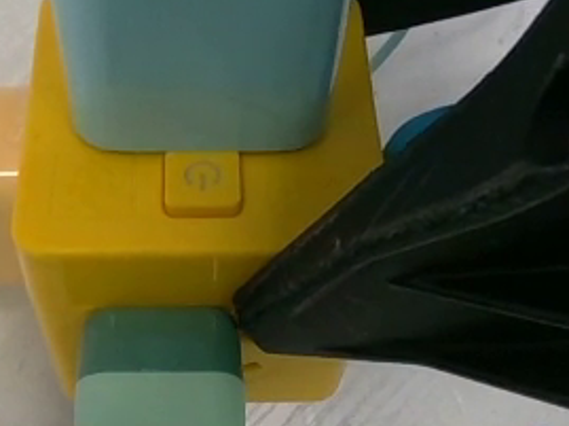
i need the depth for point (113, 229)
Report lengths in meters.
0.123
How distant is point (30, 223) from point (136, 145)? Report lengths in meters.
0.020
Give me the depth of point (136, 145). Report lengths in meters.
0.129
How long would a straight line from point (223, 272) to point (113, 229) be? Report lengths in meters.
0.018
